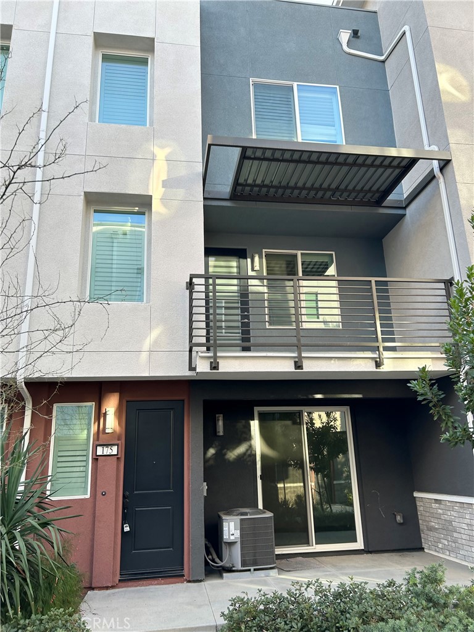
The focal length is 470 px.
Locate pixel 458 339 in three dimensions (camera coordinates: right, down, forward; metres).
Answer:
(1.86, 0.20, 3.93)

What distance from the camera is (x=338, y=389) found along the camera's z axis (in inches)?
287

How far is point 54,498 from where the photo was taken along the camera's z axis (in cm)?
620

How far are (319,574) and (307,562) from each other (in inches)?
29.0

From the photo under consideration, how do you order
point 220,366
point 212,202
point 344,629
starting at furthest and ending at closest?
point 212,202 → point 220,366 → point 344,629

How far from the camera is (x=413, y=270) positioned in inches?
306

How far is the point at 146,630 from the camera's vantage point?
4.61 metres

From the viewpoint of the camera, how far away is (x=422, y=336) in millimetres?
6910

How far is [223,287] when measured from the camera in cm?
790

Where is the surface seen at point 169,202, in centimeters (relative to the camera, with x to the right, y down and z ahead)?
(-100, -168, 691)

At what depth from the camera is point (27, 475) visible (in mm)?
6090

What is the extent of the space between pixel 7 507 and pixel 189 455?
272cm

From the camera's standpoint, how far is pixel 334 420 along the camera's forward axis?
7.99m

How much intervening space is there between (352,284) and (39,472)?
5945mm

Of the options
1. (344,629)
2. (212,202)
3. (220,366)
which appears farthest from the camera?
(212,202)

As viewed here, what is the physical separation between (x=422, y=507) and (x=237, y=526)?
3.19 m

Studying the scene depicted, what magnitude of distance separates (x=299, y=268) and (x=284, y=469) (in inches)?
135

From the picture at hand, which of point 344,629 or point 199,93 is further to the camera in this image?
point 199,93

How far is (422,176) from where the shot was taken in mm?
7547

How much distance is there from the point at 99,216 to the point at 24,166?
3.93 metres

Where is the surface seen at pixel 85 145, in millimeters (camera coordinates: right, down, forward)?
(-2244, -2528, 6906)

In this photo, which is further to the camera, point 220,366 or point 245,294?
point 245,294
